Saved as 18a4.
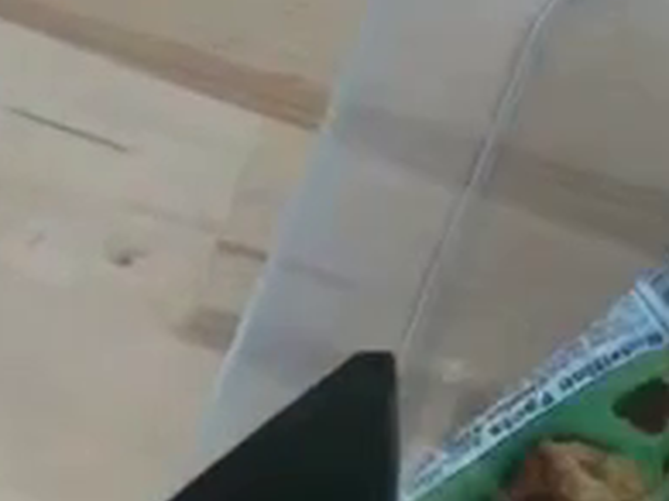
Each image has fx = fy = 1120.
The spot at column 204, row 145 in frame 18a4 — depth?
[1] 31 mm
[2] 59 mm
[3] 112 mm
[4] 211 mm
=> [4]
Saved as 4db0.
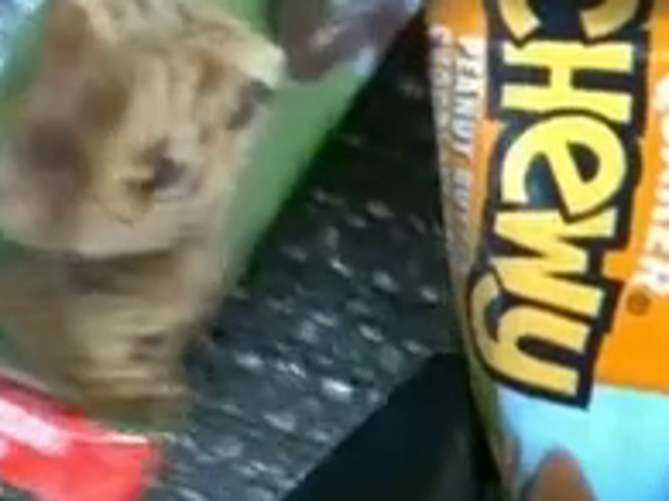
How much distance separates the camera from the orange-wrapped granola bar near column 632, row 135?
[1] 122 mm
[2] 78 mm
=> [2]
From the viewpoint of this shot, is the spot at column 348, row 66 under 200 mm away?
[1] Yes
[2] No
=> [1]
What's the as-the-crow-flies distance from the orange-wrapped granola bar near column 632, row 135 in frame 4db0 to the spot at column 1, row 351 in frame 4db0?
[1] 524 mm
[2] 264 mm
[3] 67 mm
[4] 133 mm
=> [3]
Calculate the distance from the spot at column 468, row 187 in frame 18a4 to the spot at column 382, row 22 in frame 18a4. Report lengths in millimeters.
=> 35 mm
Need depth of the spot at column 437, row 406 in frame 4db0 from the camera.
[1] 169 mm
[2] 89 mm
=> [2]
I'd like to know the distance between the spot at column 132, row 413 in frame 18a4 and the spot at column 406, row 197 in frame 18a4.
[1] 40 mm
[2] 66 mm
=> [2]
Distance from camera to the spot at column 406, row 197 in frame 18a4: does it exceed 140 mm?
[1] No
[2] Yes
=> [2]
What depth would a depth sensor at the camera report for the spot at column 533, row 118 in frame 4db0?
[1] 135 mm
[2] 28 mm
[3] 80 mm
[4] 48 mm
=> [3]
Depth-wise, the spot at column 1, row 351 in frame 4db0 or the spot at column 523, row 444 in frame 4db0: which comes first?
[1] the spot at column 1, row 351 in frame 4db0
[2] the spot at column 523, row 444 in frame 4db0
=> [2]
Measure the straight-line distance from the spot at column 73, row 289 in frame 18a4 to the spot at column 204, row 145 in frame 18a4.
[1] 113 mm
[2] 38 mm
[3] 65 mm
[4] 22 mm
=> [2]
